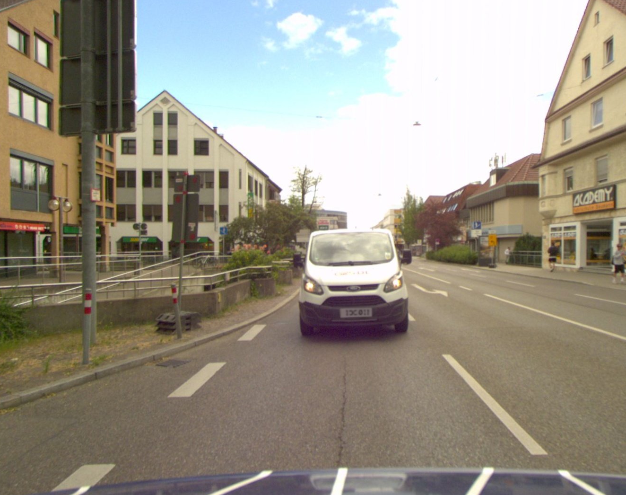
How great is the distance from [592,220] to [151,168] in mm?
38106

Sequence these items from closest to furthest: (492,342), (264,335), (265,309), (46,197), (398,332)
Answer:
(492,342) < (398,332) < (264,335) < (265,309) < (46,197)

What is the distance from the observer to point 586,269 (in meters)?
23.7

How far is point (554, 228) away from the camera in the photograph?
90.4ft

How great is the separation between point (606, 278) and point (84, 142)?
22.5 meters

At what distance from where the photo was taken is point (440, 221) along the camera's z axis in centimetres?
5810

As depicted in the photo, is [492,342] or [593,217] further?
[593,217]

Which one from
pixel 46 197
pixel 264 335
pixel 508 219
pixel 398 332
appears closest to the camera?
pixel 398 332

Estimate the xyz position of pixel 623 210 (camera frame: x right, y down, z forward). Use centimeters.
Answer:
(1540, -179, 2011)

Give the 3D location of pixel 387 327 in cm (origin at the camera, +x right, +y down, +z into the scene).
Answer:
(128, 132, 703)

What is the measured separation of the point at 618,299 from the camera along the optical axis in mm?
12751

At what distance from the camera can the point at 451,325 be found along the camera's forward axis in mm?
8822

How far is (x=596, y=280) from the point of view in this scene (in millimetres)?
19516

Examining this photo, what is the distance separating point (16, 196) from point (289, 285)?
13.9 metres

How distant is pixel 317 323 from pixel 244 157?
38.5 meters

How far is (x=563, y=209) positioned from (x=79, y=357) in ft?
90.2

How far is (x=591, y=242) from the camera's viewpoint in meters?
25.9

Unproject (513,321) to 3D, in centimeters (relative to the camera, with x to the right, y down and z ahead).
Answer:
(445, 162, 913)

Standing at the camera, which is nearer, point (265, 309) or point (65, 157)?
point (265, 309)

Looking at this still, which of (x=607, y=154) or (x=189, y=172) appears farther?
(x=189, y=172)

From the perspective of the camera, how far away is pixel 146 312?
8.83 m

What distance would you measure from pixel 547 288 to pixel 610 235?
1148 centimetres

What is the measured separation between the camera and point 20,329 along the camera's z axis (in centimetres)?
737
